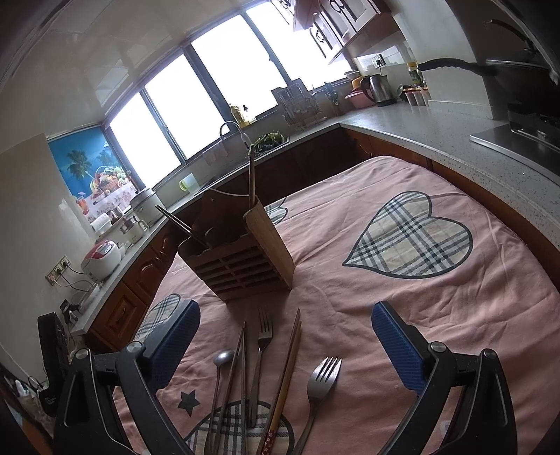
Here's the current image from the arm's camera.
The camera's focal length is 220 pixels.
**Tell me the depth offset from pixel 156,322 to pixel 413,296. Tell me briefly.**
-0.225 m.

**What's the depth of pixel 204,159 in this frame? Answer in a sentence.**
I'd estimate 1.828 m.

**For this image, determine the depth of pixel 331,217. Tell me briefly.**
Around 0.437 m.

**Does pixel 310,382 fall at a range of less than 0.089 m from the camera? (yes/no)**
No

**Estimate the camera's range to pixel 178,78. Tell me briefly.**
Estimated at 1.542 m.

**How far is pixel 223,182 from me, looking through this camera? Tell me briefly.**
Looks like 1.394 m.

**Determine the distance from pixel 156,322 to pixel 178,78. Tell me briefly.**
About 2.291 m.

